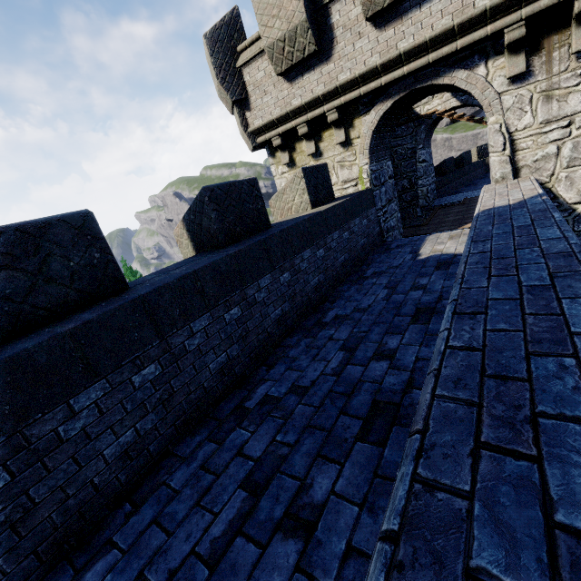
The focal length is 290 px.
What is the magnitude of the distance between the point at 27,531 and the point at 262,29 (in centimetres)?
1010

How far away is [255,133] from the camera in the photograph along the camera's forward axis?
371 inches

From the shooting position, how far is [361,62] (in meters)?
7.05

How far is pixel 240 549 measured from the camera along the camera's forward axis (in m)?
2.08

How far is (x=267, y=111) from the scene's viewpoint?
29.0 ft

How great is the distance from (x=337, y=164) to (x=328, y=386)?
742 centimetres

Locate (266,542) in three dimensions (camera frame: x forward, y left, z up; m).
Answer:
(2.08, 0.17, -1.81)

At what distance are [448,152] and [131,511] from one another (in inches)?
3543

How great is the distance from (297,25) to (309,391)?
8392mm

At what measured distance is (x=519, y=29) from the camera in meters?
5.59

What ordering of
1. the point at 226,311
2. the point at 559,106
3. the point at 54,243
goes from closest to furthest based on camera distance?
the point at 54,243, the point at 226,311, the point at 559,106

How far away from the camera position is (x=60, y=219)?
3012 mm

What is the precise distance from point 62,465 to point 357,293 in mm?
4882

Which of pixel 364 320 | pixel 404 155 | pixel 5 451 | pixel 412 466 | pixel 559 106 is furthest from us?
pixel 404 155

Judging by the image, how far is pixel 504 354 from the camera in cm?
166

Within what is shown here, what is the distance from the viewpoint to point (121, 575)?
214cm

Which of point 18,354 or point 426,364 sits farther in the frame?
point 426,364

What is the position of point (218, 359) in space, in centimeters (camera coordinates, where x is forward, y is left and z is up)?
(378, 94, -90)

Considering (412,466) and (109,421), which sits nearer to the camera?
(412,466)

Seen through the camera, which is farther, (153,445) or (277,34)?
(277,34)

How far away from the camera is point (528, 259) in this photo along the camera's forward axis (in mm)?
2699

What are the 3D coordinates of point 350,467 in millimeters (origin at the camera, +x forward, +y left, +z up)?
(2426, -504, -1474)

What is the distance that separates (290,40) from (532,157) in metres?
6.37
